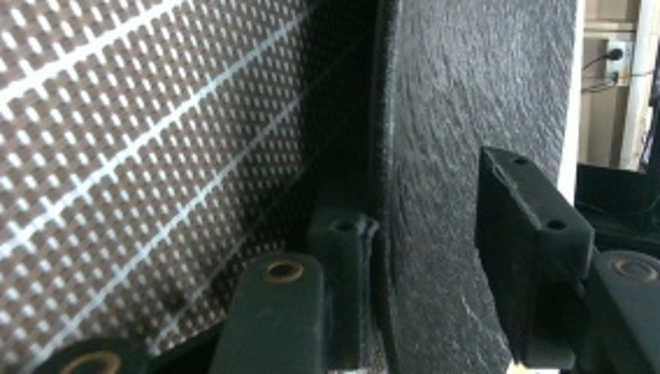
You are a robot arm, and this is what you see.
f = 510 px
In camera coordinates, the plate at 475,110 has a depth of 16.4 centimeters.
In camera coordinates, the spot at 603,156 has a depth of 194.4 centimeters.
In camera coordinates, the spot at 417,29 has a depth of 10.4 centimeters.
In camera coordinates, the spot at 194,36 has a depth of 7.0 centimeters.
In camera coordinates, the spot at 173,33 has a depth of 6.7 centimeters.
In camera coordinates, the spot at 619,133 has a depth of 184.0 centimeters.
